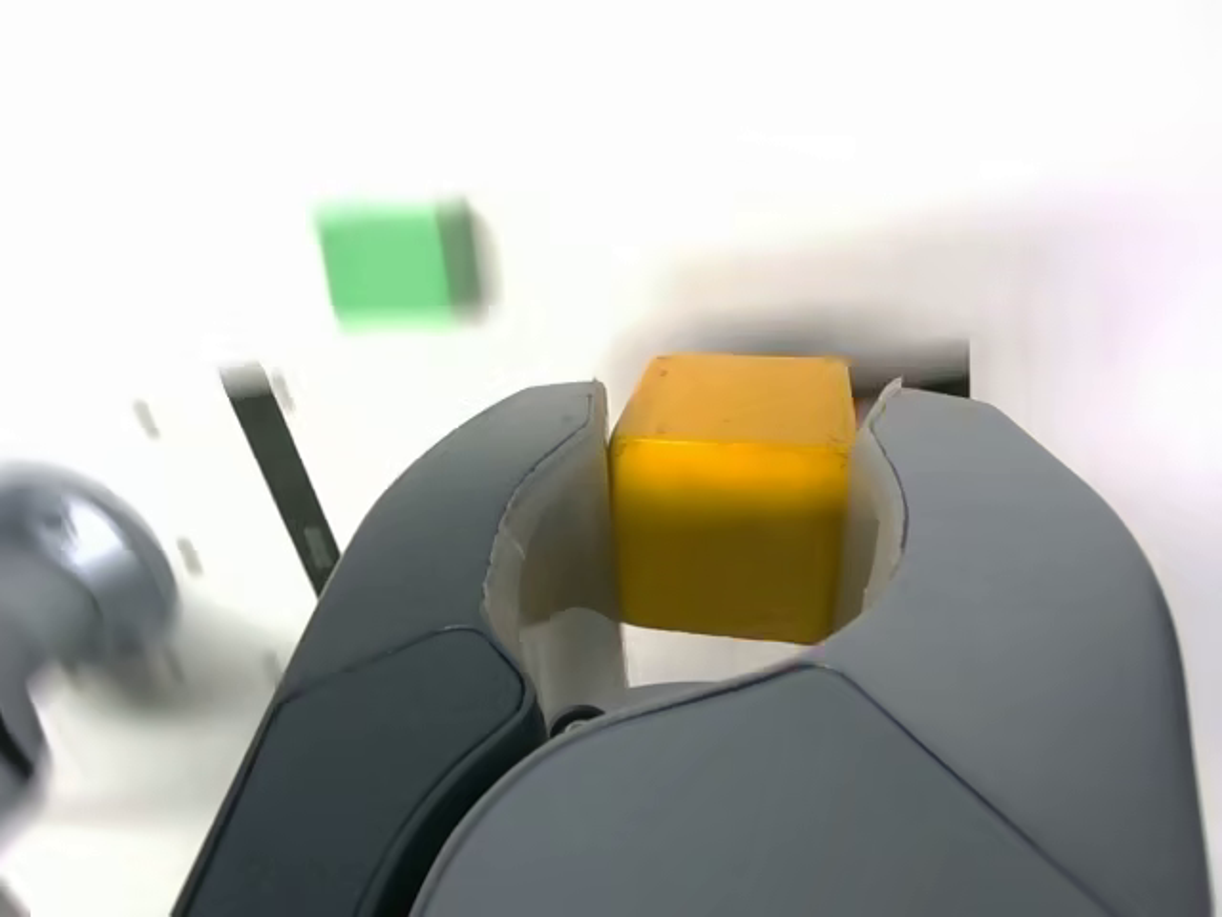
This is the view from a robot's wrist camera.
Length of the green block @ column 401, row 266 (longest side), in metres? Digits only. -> 0.052
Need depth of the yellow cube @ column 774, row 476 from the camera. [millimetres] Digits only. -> 112
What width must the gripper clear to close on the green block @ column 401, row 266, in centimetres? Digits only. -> 3.6
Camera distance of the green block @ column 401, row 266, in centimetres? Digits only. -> 23.6
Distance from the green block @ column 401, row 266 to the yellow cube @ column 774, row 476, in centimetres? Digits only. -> 16.6
